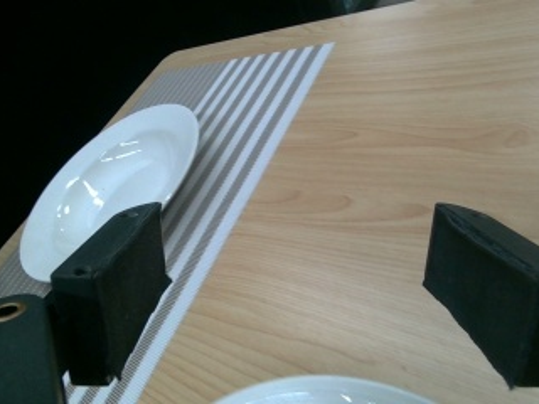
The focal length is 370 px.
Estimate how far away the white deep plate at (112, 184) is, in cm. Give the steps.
Real size ~ 21.3 cm
Edges: (20, 243), (198, 124)
Size in the image = sqrt((198 - 20)**2 + (243 - 124)**2) = 214 px
Distance from the camera = focal length * real size / size in the image = 370 * 21.3 / 214 = 36.8 cm
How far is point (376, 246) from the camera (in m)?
0.217
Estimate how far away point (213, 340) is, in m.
0.231
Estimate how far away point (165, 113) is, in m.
0.381
